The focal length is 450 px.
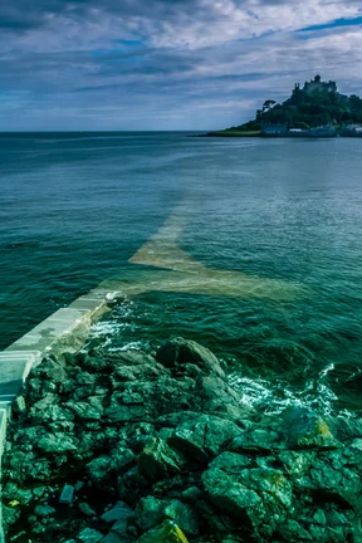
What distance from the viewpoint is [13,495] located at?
13.8m

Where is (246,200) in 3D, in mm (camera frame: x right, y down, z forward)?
(11249, -12110, 77121)

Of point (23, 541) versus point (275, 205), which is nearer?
point (23, 541)

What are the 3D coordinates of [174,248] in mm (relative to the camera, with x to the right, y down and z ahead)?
(-752, -2453, 47655)

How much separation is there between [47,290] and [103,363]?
53.9 ft

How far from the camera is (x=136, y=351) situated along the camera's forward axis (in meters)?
23.2

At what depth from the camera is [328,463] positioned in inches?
525

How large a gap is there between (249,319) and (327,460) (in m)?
17.0

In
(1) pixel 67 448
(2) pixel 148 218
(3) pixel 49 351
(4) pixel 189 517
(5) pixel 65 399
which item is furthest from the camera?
(2) pixel 148 218

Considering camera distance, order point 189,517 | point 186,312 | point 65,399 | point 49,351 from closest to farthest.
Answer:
point 189,517, point 65,399, point 49,351, point 186,312

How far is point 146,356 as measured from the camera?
22505mm

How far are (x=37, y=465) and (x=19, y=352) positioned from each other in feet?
30.5

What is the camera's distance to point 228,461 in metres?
13.0

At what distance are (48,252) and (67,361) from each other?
25841 mm

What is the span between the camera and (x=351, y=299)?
34.2 meters

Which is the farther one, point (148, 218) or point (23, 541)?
point (148, 218)

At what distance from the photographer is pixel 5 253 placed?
44.8m

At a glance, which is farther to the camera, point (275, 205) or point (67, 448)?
point (275, 205)

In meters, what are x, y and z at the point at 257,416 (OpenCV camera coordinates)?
(2.92, 5.60, 17.29)

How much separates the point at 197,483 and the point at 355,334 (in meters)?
18.8

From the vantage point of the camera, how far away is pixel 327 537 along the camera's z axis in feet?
38.0

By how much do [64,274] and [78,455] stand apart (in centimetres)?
2554

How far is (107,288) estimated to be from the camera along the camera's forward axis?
35.9m
